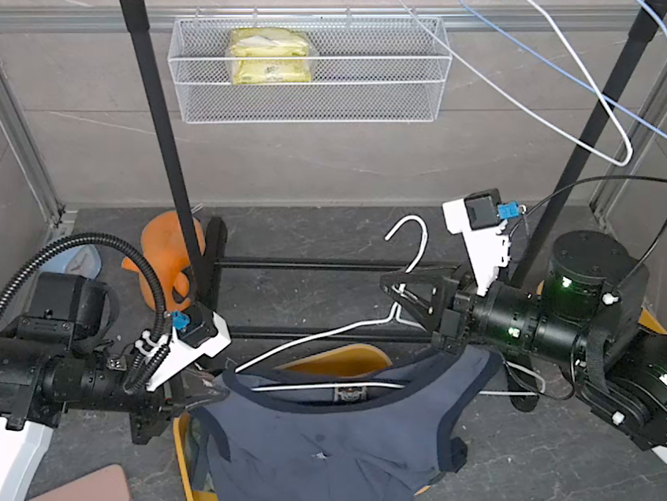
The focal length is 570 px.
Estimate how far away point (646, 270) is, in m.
0.437
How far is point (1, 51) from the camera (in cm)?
99.8
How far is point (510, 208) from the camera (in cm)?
51.2
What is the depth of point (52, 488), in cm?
84.8
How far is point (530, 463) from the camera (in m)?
0.890
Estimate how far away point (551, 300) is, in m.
0.477
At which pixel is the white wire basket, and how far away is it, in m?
(255, 69), 0.879 m
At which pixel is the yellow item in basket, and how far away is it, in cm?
(260, 56), 88.7 cm
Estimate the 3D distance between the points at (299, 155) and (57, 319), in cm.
75.1
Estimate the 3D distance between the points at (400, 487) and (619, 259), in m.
0.429
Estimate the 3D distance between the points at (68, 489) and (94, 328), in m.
0.440
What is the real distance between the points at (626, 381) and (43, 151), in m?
1.101
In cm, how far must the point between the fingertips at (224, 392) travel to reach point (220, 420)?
4.4
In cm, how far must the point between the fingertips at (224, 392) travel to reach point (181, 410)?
9.3
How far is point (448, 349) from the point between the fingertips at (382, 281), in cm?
10.5
